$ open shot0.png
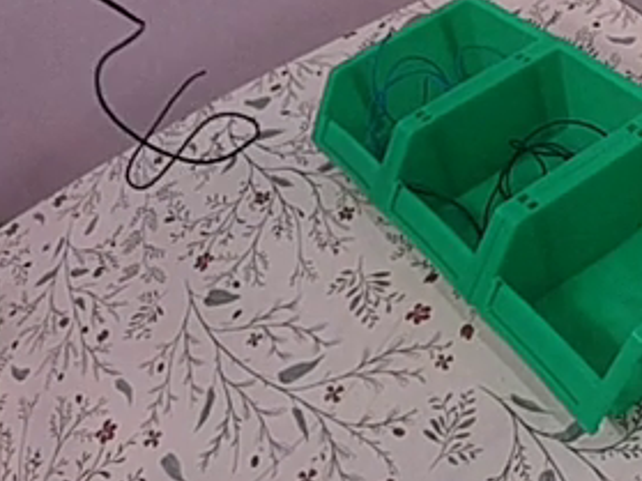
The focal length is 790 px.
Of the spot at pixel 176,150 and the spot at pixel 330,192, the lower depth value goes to the spot at pixel 330,192.
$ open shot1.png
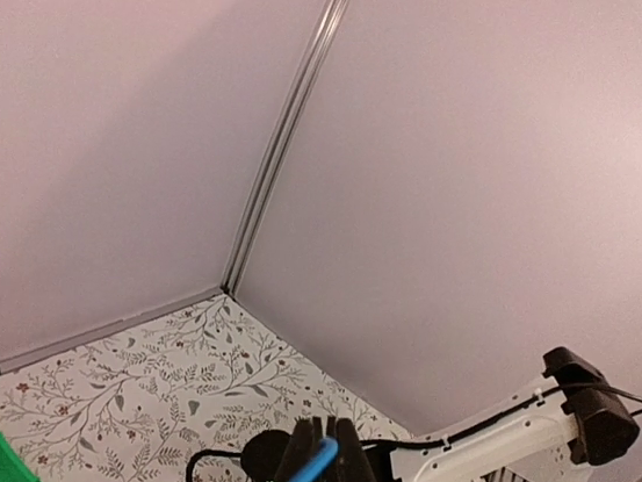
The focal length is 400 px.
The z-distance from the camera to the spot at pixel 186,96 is 55.1 cm.
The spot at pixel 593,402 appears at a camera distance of 26.9 cm.
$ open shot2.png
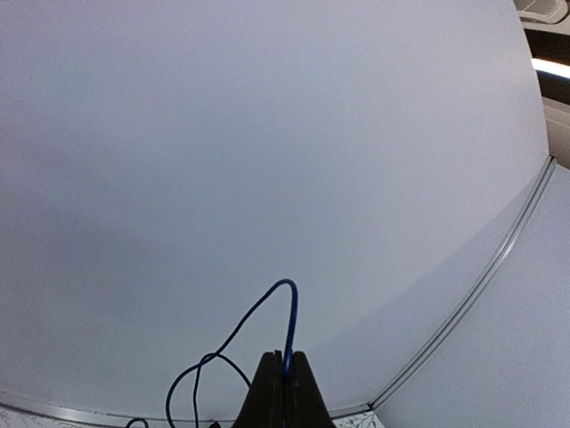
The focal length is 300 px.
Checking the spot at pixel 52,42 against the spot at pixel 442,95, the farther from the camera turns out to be the spot at pixel 442,95.
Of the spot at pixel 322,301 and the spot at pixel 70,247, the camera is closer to the spot at pixel 70,247.
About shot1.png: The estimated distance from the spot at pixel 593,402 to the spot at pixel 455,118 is 50.2 cm.
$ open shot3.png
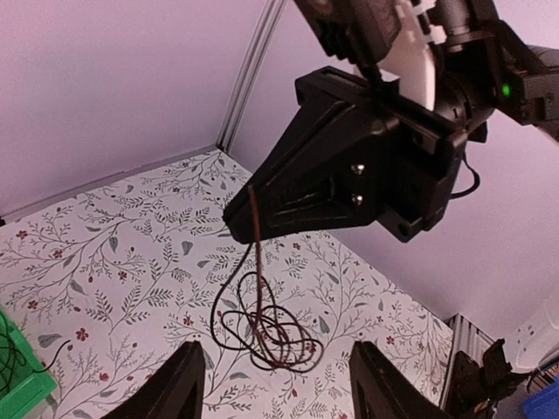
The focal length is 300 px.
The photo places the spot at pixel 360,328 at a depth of 46.3 cm.
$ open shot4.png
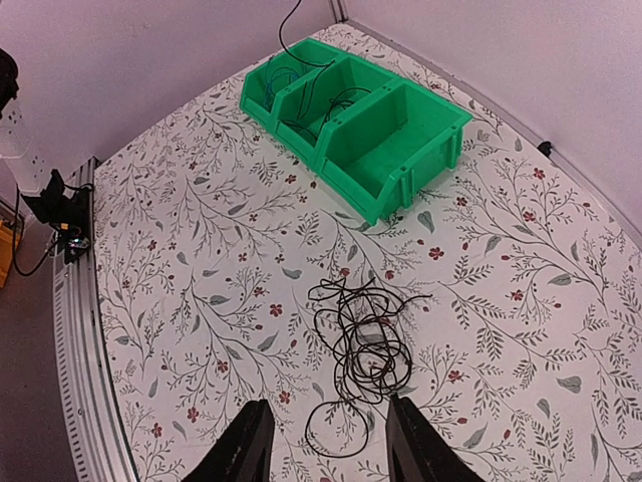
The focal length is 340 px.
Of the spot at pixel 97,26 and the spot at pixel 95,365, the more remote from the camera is the spot at pixel 97,26.
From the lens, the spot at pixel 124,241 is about 53.3 cm away.
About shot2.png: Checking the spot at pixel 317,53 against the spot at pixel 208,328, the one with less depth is the spot at pixel 317,53.
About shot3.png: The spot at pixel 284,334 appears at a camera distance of 40.5 cm.
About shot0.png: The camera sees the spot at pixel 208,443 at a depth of 52.2 cm.
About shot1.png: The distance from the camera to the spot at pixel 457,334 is 68.7 cm.
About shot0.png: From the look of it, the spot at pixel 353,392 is 50.5 cm from the camera.
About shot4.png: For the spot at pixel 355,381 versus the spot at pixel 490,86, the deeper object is the spot at pixel 490,86.
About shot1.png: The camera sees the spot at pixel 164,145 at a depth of 56.7 cm.
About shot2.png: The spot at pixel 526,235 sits 66.7 cm from the camera.
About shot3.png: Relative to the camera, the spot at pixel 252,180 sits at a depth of 13.6 cm.
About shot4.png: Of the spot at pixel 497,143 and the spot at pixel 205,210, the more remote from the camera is the spot at pixel 205,210.
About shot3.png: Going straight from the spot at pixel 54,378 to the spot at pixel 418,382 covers 53.4 cm.
